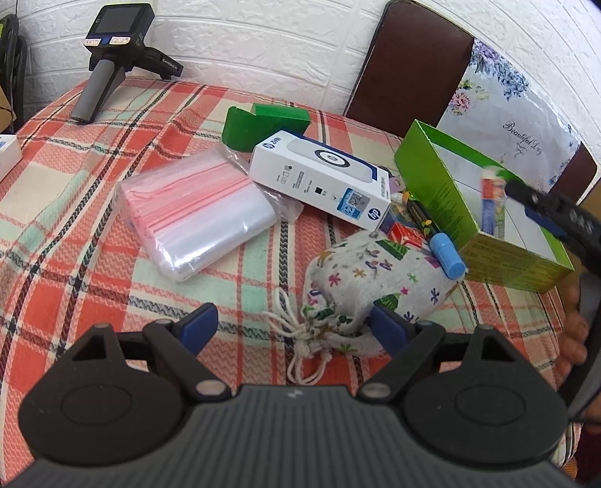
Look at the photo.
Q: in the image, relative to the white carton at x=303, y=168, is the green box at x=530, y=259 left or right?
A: Right.
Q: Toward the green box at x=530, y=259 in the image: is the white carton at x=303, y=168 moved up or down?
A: Down.
